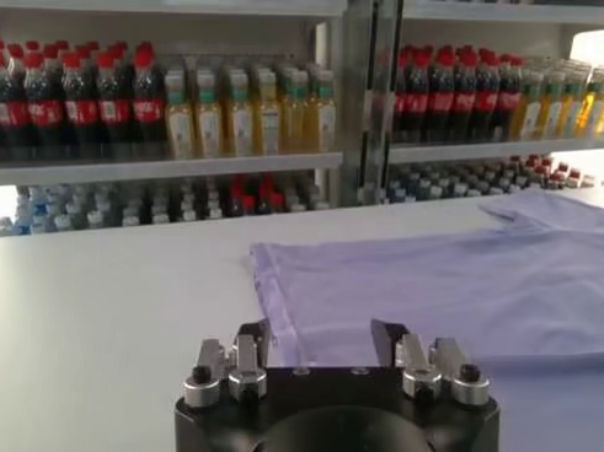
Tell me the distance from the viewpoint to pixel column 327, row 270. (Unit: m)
It's roughly 0.42 m from the lens.
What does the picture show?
An open gripper faces a lavender garment lying on a white table, with shelves of bottled drinks behind it.
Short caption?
Purple garment on table by drink shelves
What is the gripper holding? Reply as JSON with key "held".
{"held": null}
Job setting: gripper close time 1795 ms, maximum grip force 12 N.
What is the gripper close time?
1795 ms
